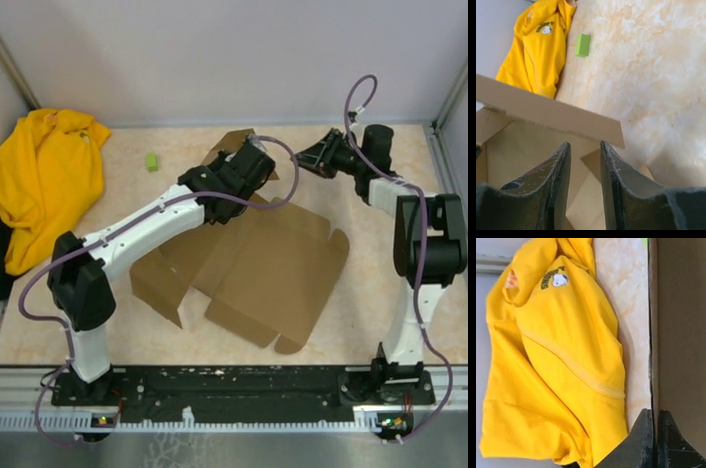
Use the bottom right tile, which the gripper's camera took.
Query: The spot at pixel x=506, y=311 closer than 30cm to the lens? True or false?
Result: false
Query: Tell me which of the spot at pixel x=509, y=422 and the spot at pixel x=477, y=318 is more distant from the lens.
Result: the spot at pixel x=477, y=318
Query: Does the spot at pixel x=512, y=436 appear deeper in the image than the spot at pixel x=695, y=238? True or false?
Result: true
